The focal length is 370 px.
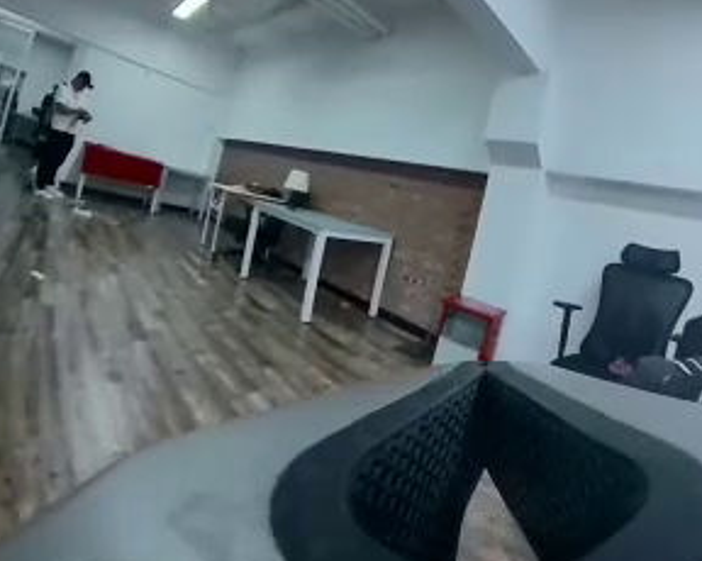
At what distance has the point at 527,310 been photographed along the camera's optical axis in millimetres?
2339

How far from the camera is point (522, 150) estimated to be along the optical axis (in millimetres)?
2107

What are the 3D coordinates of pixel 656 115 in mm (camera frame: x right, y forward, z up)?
(1780, 1530, 922)

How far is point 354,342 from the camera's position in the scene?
2.798 m

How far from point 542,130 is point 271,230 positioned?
315.6 centimetres

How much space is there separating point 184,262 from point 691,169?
4.217 metres

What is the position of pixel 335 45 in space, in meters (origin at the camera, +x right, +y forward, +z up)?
(-0.349, 4.038, 2.812)

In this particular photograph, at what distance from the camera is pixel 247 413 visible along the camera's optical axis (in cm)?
171.8

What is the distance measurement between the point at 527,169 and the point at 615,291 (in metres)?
1.007

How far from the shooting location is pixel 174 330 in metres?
2.324

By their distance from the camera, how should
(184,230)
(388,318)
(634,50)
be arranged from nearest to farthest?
(634,50)
(388,318)
(184,230)

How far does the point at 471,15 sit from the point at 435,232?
5.792ft

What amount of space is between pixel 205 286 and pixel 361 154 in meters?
1.852

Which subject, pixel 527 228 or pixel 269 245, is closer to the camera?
pixel 527 228

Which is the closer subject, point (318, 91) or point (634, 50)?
point (634, 50)

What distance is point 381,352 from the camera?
106.53 inches

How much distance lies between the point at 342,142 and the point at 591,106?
258.5 centimetres

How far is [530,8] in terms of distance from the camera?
164.7 centimetres

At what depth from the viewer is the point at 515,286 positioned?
2292 mm

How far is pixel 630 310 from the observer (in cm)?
165.7

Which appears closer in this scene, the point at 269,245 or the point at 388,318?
the point at 388,318

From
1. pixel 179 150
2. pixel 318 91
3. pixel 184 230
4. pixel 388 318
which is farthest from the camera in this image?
pixel 179 150

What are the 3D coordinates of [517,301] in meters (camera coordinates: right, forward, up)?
(1.081, 2.316, -0.175)
